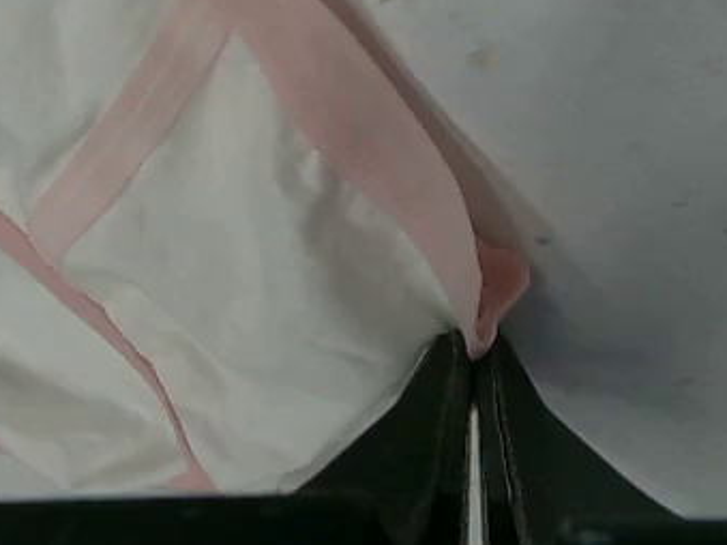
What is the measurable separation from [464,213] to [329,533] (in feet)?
0.327

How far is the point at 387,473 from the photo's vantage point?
3.47 inches

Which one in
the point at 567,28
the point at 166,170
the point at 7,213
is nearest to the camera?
the point at 567,28

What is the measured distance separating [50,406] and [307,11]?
0.430 ft

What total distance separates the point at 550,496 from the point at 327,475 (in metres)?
0.023

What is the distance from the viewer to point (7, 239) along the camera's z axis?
18.4cm

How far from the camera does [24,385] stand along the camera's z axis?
21.2cm

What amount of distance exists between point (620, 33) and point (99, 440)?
15.9 cm

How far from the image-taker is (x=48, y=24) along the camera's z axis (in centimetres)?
14.3

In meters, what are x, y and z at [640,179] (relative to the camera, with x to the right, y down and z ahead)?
(0.040, -0.013, 0.119)

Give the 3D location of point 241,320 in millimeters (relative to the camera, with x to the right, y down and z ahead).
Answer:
(-22, 9, 163)

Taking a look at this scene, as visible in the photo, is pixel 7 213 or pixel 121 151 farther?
pixel 7 213

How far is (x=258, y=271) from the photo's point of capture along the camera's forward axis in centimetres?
15.3

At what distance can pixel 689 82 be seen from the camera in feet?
0.350

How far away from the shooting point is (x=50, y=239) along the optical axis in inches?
6.83

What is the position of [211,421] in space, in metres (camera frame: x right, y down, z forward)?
(-0.031, 0.031, 0.185)

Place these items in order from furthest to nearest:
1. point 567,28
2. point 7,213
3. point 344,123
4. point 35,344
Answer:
point 35,344 > point 7,213 > point 344,123 > point 567,28

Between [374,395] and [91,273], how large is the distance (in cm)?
6.2

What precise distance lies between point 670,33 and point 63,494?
0.206 metres

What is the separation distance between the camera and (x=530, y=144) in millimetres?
123

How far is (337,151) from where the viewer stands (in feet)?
0.438

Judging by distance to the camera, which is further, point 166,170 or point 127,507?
point 166,170
